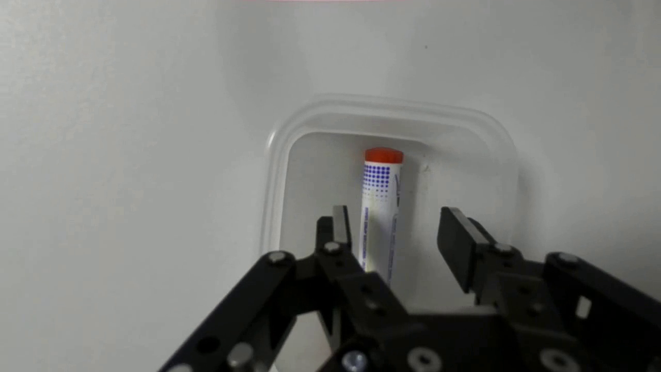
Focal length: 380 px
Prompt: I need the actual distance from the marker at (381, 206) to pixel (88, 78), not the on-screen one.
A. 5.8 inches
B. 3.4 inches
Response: A. 5.8 inches

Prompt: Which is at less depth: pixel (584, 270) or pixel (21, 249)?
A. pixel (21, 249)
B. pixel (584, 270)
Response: B. pixel (584, 270)

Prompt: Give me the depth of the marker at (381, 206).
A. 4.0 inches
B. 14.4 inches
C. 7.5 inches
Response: C. 7.5 inches

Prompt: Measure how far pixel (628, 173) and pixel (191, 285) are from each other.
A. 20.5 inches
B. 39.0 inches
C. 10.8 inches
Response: C. 10.8 inches

